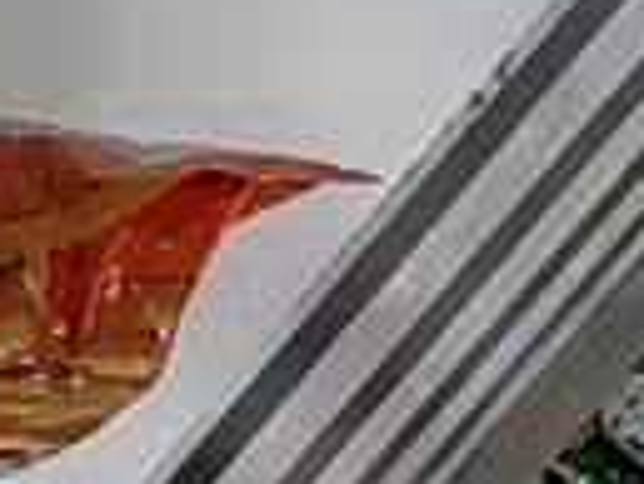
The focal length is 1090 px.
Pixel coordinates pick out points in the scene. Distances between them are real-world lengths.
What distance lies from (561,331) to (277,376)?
3.326 m

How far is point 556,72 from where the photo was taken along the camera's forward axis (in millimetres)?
3248

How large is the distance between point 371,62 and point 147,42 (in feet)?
0.565

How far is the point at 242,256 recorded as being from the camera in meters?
0.557

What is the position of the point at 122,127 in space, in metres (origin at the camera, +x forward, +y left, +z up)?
(0.419, 0.079, 0.045)

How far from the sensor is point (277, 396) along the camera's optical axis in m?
3.167

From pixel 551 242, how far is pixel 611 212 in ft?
2.293

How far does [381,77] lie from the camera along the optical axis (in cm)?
56.1

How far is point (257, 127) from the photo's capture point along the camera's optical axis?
49.7cm

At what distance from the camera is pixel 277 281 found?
614mm

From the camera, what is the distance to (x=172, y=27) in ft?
1.325

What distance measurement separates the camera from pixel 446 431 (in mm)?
5392

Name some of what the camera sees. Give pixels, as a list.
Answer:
- crumpled bag [42,301]

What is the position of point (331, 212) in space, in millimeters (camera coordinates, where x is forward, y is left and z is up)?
(612, -3, 16)

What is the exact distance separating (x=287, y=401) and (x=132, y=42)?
292.9 cm
